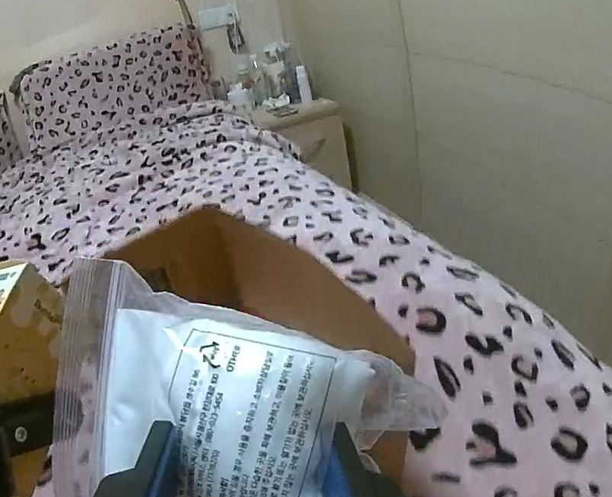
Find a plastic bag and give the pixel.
(248, 429)
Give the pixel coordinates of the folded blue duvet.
no folded blue duvet in this image
